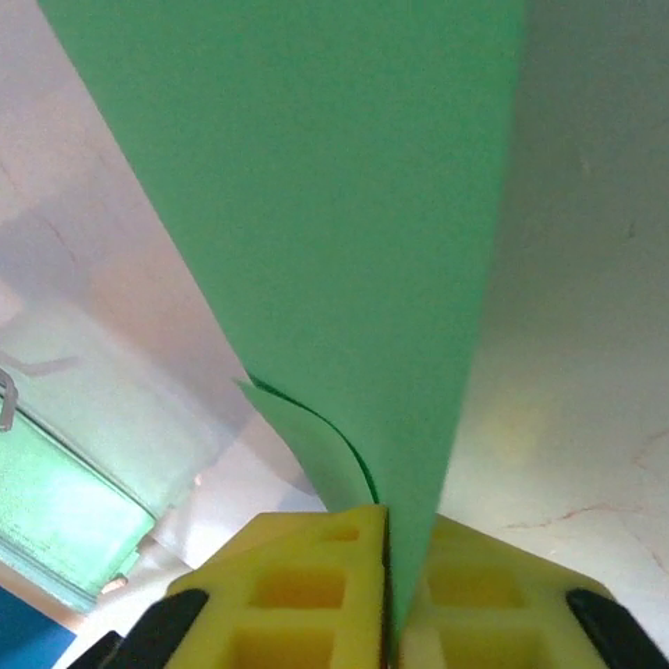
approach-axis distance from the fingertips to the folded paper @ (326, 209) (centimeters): 1.7
